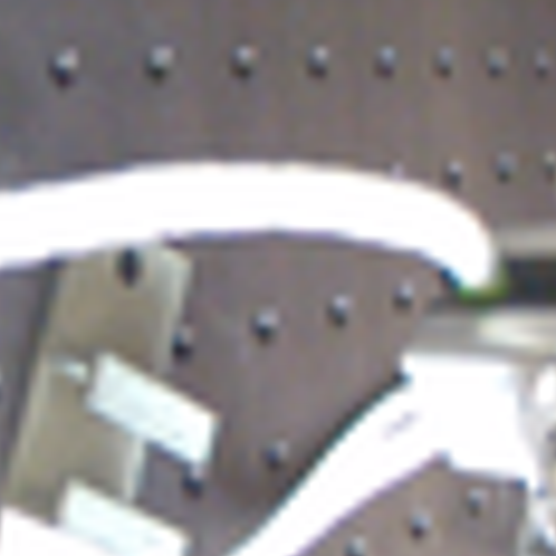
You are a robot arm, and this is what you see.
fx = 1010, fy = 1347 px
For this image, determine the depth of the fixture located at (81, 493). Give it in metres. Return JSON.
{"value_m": 0.185}

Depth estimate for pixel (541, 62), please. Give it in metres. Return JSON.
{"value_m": 0.328}

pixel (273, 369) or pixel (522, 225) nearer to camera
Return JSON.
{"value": "pixel (273, 369)"}

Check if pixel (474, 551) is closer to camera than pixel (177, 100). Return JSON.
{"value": false}

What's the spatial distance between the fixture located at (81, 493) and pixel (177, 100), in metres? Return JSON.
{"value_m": 0.081}

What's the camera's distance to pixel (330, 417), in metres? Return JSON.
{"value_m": 0.262}

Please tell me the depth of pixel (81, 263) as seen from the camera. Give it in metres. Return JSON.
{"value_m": 0.214}

